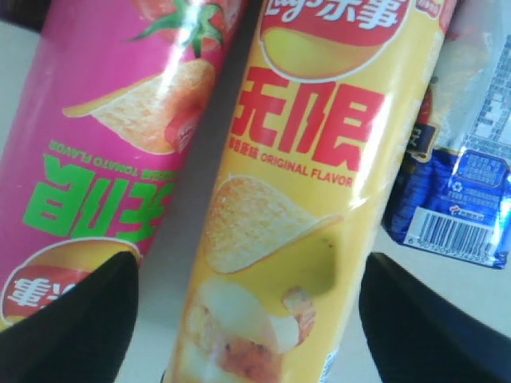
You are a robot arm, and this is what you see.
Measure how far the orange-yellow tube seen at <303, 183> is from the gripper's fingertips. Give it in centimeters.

3.3 cm.

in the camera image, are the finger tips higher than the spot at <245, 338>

Yes.

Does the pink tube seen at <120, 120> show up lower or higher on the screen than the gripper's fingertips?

Higher.

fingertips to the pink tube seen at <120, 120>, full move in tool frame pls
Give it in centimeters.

4.3 cm to the left, 4.3 cm up, 2.7 cm forward.

